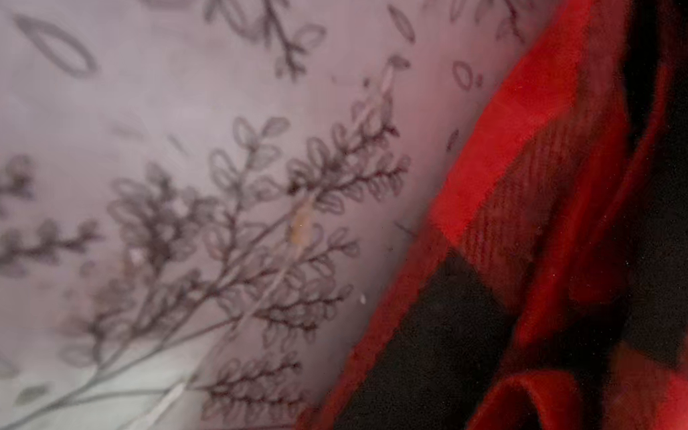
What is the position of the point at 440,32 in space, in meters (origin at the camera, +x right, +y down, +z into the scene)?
(0.015, -0.024, 0.067)

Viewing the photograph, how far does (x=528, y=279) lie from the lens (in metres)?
0.069

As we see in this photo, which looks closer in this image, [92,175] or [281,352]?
[92,175]

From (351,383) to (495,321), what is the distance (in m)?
0.025

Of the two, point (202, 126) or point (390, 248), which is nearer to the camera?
point (202, 126)

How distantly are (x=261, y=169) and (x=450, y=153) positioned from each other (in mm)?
32

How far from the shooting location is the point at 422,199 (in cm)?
7.8

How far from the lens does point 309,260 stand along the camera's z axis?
71 mm

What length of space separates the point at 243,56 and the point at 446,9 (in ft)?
0.095

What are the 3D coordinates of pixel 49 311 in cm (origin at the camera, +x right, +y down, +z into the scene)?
(-3.1, 1.0, 5.7)

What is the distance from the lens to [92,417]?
6.3 centimetres

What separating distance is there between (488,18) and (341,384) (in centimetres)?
5.9

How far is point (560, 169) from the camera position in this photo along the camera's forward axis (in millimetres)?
63

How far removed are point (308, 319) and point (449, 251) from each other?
26mm

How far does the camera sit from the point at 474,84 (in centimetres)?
7.3

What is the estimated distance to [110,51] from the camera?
0.051m

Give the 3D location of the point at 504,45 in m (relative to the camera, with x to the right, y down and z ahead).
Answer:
(0.027, -0.026, 0.073)

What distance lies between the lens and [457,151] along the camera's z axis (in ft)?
0.254

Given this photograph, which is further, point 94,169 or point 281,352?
point 281,352

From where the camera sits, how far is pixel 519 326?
0.069m
